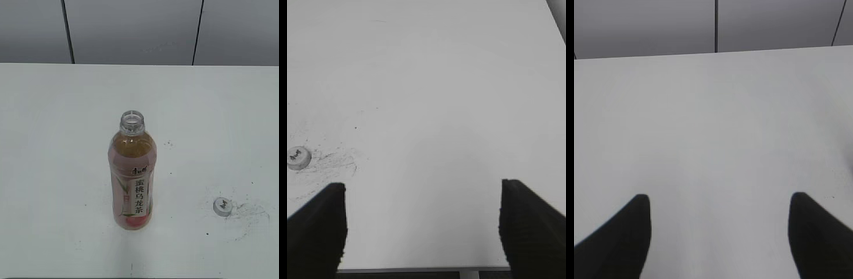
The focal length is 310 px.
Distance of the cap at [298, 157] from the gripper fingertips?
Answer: Approx. 30.6 cm
